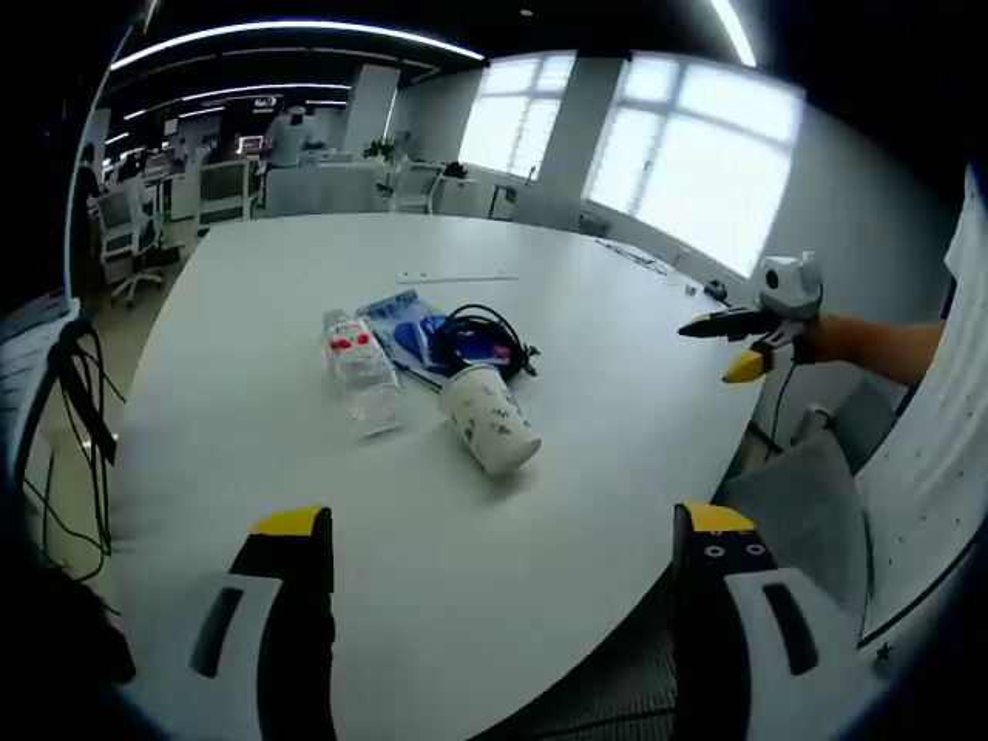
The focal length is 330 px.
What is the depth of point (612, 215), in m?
2.611
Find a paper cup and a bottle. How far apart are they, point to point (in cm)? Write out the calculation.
Paper cup: pixel (491, 425), depth ~ 26.1 cm
Bottle: pixel (362, 369), depth ~ 28.1 cm
Difference across the image ~ 12.9 cm
Depth difference = 28.1 - 26.1 = 2.0 cm
Distance = sqrt(difference across the image**2 + depth difference**2) = sqrt(12.9**2 + 2.0**2) = 13.1 cm
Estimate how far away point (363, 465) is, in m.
0.252
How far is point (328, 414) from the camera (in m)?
0.283
